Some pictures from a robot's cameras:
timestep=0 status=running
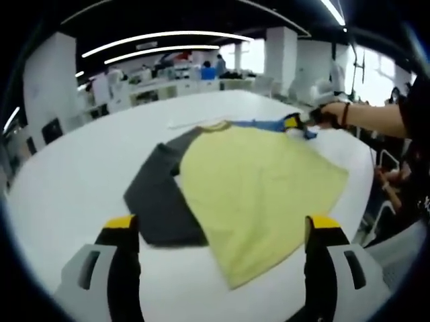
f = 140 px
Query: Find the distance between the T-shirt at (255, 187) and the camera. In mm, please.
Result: Estimated at 248 mm.
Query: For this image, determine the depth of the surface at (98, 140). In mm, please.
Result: Maybe 435 mm.
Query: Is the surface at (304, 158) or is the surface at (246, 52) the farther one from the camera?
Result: The surface at (246, 52), by depth.
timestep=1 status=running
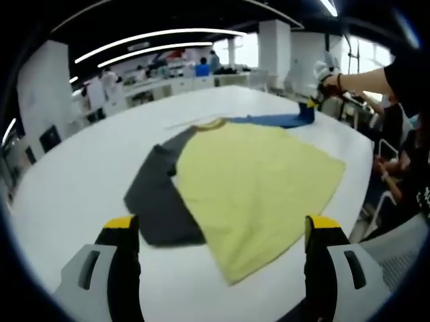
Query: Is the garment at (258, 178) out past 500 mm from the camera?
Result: No
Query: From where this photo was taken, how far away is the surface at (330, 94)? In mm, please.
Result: Approximately 344 mm.
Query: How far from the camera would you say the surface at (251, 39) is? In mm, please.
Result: Maybe 3825 mm.
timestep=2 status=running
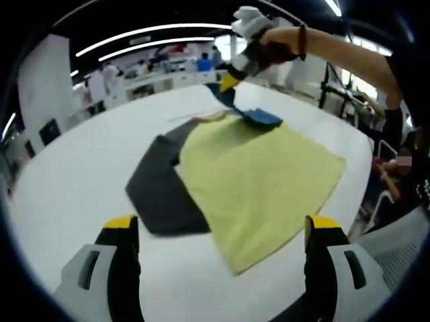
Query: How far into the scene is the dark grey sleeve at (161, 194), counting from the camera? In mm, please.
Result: Estimated at 218 mm.
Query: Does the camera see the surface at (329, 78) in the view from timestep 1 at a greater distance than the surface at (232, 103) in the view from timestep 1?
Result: No
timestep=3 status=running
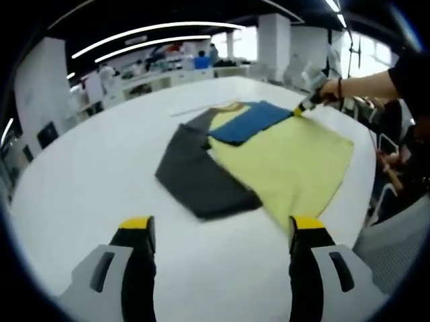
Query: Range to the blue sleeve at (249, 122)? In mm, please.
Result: Looks like 375 mm.
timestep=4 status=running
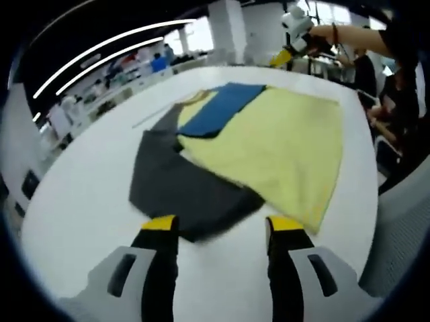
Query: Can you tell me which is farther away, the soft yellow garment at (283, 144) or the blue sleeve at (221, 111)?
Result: It would be the blue sleeve.
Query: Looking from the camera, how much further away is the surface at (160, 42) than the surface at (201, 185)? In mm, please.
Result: It's 3946 mm farther away.
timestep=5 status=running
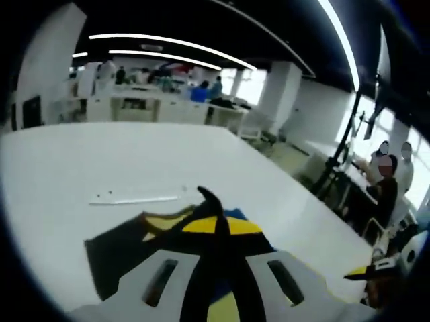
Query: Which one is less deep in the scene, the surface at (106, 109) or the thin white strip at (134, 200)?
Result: Closer: the thin white strip at (134, 200)
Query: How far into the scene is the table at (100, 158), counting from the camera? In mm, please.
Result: Roughly 349 mm from the viewpoint.
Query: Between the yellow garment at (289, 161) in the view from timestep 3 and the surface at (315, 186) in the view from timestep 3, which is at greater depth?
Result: The yellow garment at (289, 161) in the view from timestep 3 is further.
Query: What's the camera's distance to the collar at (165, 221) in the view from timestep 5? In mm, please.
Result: Looks like 249 mm.
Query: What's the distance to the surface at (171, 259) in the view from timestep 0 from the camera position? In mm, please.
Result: It's about 143 mm away.
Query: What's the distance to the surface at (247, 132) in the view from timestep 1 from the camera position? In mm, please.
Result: 411 mm, roughly.
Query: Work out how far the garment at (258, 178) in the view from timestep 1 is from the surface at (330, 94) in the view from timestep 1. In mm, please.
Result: About 404 mm.
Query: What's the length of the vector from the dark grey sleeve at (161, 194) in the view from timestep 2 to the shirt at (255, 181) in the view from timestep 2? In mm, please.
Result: Just about 162 mm.
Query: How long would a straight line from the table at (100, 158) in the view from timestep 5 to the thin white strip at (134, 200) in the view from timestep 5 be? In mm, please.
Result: roughly 235 mm
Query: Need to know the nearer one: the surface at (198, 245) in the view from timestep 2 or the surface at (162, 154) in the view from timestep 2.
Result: Pretty sure it's the surface at (198, 245) in the view from timestep 2.
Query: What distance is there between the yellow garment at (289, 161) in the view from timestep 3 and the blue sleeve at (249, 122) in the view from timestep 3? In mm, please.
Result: Roughly 169 mm in a straight line.
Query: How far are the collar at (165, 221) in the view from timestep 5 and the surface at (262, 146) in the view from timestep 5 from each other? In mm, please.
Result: Somewhere around 3395 mm.
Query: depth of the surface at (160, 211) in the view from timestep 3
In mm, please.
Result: The depth is 185 mm.
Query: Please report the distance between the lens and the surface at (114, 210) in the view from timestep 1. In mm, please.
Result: About 207 mm from the camera.
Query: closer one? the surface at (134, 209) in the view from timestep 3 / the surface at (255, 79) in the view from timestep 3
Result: The surface at (134, 209) in the view from timestep 3 is nearer the lens.
